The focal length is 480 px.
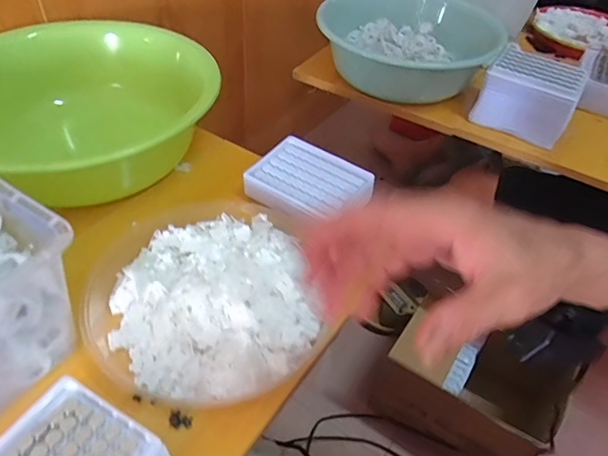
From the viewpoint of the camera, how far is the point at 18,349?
0.379 metres

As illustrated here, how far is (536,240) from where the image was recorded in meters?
0.233

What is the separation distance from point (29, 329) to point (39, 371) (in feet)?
0.211

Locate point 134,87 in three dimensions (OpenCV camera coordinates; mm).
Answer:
(-238, -196, 667)

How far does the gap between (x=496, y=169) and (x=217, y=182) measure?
0.478 meters

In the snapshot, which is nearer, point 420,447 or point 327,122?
point 420,447

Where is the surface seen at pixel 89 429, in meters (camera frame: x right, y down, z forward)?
(-0.151, 0.142, 0.335)

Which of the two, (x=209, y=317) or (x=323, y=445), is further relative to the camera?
(x=323, y=445)

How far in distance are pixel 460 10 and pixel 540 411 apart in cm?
62.5

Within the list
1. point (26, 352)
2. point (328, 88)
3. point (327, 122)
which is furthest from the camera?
point (327, 122)

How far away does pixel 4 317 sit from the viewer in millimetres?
347

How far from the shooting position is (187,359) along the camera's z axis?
0.418 m

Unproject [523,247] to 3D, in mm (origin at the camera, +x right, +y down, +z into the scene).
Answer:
(105, 9, 227)

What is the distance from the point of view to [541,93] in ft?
2.209

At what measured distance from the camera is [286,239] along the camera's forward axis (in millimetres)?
498

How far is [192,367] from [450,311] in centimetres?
27.4

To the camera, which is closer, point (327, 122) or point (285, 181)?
point (285, 181)

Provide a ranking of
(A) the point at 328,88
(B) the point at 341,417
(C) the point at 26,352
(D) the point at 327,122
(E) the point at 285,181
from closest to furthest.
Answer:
(C) the point at 26,352
(E) the point at 285,181
(A) the point at 328,88
(B) the point at 341,417
(D) the point at 327,122

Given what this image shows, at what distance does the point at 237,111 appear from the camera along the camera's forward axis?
1.221 metres

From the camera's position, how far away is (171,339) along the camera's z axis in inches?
16.94

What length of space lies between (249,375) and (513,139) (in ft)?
1.778

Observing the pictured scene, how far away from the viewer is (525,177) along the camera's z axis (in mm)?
785

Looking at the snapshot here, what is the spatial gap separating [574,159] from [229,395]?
61.0cm
